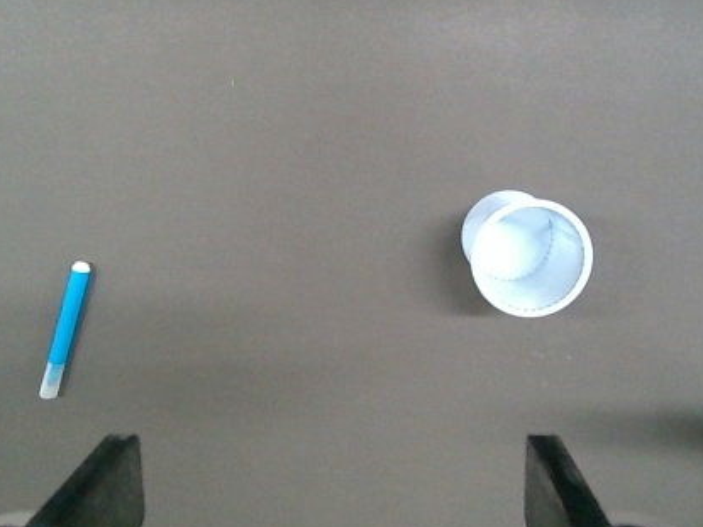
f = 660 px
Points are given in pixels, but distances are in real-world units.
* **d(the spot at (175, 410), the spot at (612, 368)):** 41.1 cm
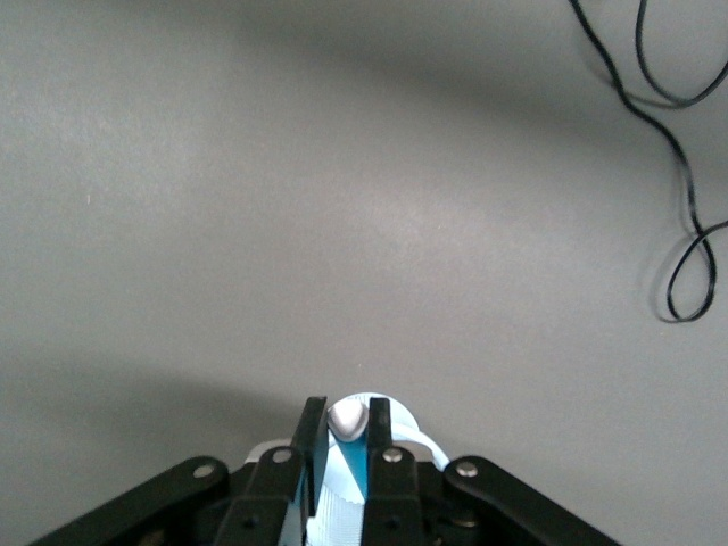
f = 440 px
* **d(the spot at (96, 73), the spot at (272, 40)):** 13.3 cm
